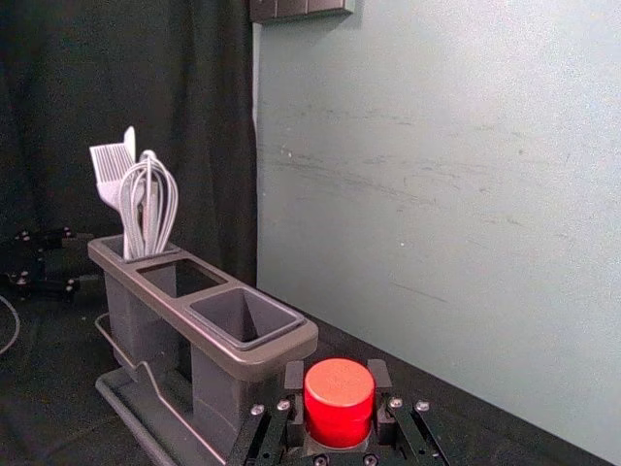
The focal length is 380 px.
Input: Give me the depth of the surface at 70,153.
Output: roughly 30.6 in
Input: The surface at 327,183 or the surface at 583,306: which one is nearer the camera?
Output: the surface at 583,306
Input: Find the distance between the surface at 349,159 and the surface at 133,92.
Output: roughly 19.1 in
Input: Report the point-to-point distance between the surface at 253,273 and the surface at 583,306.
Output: roughly 30.3 in
